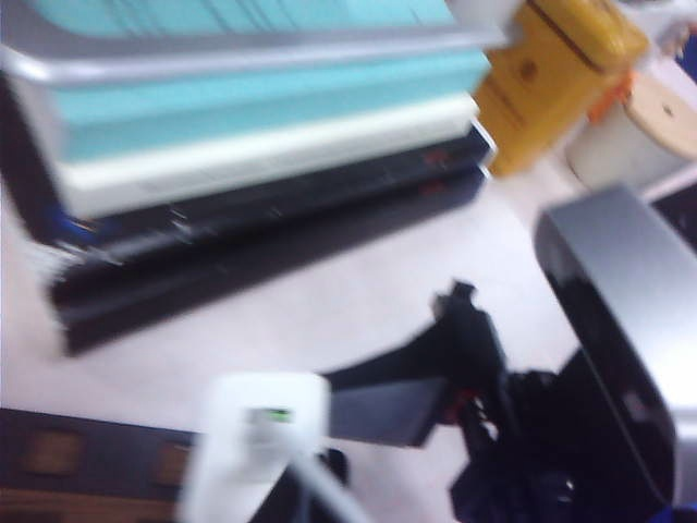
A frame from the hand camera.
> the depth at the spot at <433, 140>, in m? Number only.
0.319
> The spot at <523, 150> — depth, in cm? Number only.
38.7
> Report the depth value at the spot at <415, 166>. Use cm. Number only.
30.7
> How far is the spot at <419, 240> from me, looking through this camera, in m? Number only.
0.342
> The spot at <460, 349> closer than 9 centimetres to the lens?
No
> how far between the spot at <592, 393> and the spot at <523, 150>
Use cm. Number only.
27.7
